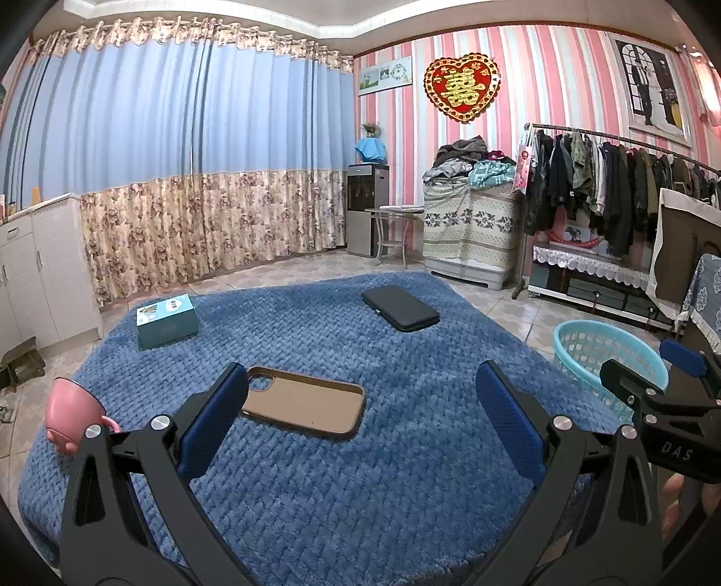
the floral curtain at <203, 226> distance from lens:
7 feet.
measured depth of the brown phone case at <303, 402>:
1 foot.
distance from the black case at <400, 308> to the blue blanket at <406, 473>:
1 foot.
distance the floral curtain at <203, 226> to the brown phone case at <303, 402>:
8 feet.
the spot at pixel <477, 255> distance from the teal box at <167, 321>:
7 feet.
more remote of the blue blanket at <406, 473> and the black case at <400, 308>:
The black case.
